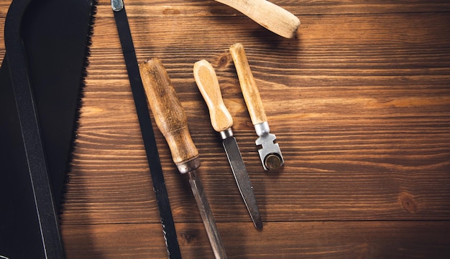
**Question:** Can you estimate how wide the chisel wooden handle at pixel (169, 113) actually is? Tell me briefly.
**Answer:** 1.3 in

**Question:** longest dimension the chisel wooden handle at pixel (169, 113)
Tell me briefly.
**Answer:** Roughly 5.0 in at its longest.

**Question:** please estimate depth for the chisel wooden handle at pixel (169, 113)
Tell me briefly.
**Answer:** Roughly 29.3 in from the viewpoint.

